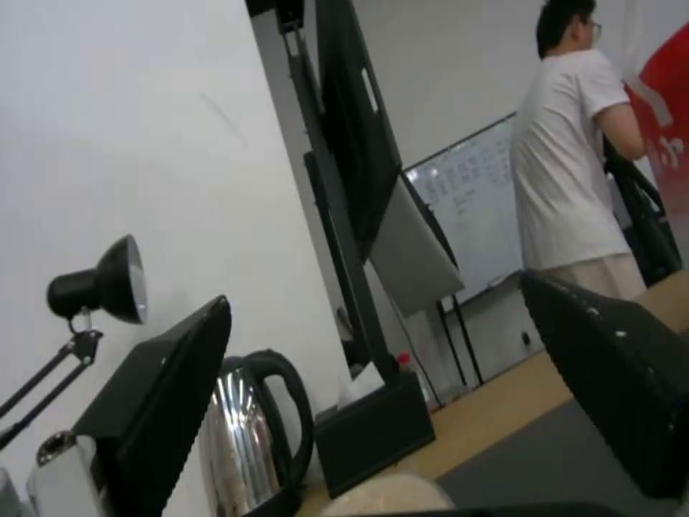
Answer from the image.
The camera is separated from the spot at pixel (222, 485) by 59.4 cm.
The camera is separated from the spot at pixel (341, 43) by 81.0 cm.
The camera is separated from the spot at pixel (209, 439) by 61.6 cm.
The camera is separated from the spot at pixel (588, 485) by 34.5 cm.
